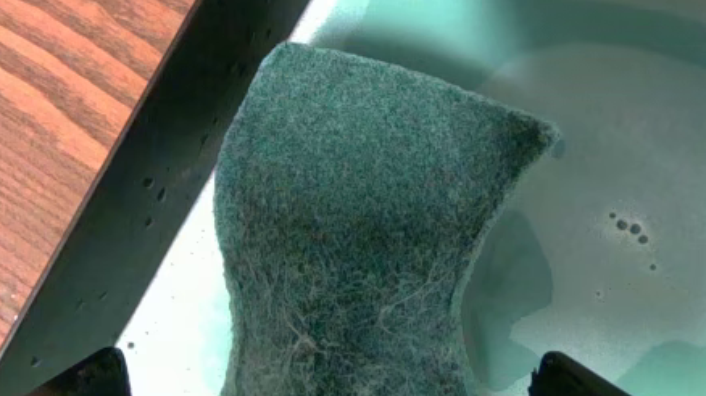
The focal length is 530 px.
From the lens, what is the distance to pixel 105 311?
0.409 ft

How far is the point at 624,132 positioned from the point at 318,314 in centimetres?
9.0

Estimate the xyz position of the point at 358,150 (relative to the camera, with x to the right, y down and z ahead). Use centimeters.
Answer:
(0.1, -0.9, 10.4)

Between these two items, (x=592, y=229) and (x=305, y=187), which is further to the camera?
(x=592, y=229)

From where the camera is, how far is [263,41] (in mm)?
131

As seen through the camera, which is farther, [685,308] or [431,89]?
[685,308]

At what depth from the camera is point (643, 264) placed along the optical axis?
13.1cm

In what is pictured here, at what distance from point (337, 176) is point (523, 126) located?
0.038 metres

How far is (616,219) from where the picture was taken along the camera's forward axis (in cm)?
13.2

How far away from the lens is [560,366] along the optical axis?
88 mm

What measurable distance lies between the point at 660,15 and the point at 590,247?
0.202ft

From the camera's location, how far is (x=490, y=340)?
13.2 centimetres

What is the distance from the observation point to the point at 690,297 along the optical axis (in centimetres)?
12.9

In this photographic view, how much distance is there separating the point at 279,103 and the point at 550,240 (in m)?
0.076

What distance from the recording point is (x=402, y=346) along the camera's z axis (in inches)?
3.97

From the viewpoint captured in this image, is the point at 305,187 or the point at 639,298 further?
the point at 639,298

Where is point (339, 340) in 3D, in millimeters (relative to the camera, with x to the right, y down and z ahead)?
(-3, 27, 101)

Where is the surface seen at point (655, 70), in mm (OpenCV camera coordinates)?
(76, -32, 134)

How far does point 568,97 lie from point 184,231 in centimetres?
10.5

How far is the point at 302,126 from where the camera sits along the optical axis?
10.5cm

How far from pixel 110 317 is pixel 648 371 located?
0.132 metres
